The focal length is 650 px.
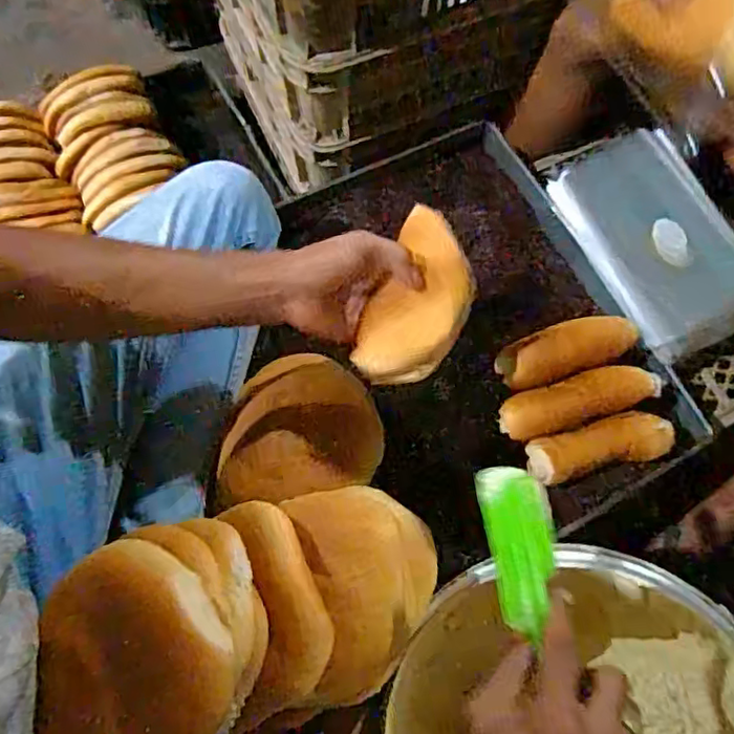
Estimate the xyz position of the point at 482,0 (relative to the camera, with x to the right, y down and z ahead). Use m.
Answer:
(0.125, -0.396, 0.701)

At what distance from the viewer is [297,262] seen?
50.0 cm

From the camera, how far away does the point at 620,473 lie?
25.37 inches

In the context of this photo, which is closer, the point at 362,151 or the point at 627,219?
the point at 627,219

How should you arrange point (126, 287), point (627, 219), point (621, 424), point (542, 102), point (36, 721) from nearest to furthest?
1. point (36, 721)
2. point (126, 287)
3. point (621, 424)
4. point (627, 219)
5. point (542, 102)

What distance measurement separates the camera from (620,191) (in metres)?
0.707

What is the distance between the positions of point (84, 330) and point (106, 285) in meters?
0.038

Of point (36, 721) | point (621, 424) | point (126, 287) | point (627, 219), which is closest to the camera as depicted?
point (36, 721)

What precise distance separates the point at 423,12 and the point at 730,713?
0.705 m

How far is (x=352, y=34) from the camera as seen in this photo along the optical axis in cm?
66.5

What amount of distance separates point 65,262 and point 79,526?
0.208 meters

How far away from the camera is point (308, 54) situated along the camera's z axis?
0.671m

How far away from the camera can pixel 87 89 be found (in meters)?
0.972

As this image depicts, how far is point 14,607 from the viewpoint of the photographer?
396mm

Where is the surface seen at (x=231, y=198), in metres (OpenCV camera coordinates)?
(-0.124, -0.153, 0.592)

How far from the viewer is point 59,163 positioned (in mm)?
965

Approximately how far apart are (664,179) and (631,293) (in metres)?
0.123

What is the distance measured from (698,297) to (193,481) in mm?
532

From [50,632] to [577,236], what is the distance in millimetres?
623

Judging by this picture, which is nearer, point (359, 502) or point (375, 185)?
point (359, 502)

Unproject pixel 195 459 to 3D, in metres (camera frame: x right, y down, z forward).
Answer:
(-0.154, 0.083, 0.583)

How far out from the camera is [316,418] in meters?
0.587

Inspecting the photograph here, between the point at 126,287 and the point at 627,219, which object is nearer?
the point at 126,287
